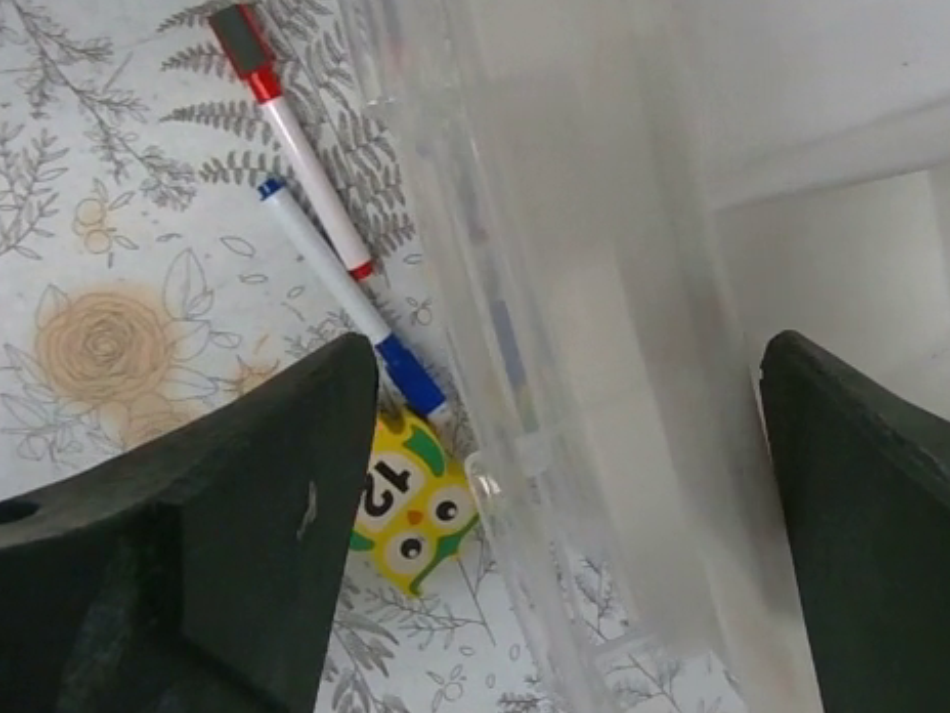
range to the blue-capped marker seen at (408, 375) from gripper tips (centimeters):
19.6
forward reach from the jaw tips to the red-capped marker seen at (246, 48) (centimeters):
16.2
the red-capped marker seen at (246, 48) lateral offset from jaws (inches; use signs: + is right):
-4.3
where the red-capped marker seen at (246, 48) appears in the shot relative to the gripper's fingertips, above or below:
above
